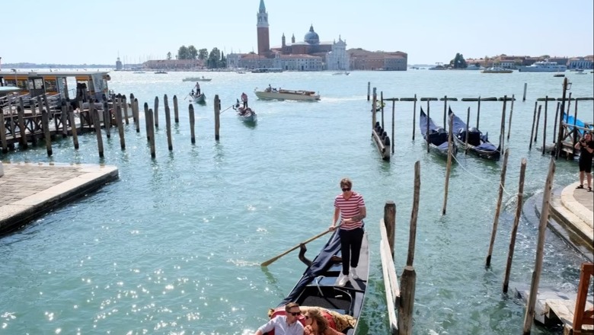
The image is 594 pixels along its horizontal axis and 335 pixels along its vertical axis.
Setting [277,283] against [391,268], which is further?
[277,283]

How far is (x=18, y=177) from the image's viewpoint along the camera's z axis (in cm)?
1193

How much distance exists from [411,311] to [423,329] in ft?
4.92

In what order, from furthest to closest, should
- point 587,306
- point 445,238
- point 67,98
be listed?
point 67,98
point 445,238
point 587,306

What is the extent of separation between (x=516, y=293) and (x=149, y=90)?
2734 inches

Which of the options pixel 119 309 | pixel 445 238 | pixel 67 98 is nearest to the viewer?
pixel 119 309

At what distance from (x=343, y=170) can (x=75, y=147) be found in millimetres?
10298

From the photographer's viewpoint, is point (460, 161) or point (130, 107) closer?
point (460, 161)

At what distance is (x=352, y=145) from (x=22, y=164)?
498 inches

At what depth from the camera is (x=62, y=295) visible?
697 cm

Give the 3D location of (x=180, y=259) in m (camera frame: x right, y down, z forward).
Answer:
(-2.05, 1.61, 8.21)

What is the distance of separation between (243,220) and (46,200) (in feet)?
13.9

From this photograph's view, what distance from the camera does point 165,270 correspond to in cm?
777

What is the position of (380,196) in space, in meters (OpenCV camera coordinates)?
(2.18, 0.75, 12.25)

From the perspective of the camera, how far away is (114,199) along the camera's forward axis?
11617 millimetres

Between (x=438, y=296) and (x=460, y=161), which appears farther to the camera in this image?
(x=460, y=161)

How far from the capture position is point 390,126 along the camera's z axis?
27.0 metres

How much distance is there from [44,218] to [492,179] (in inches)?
461

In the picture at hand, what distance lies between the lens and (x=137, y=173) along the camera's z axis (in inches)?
580

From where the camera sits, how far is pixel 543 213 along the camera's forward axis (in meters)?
4.88

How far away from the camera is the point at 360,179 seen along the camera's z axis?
14234 mm

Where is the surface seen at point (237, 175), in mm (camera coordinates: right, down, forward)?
(-1873, 254, 14867)

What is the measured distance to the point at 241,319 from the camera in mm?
6344
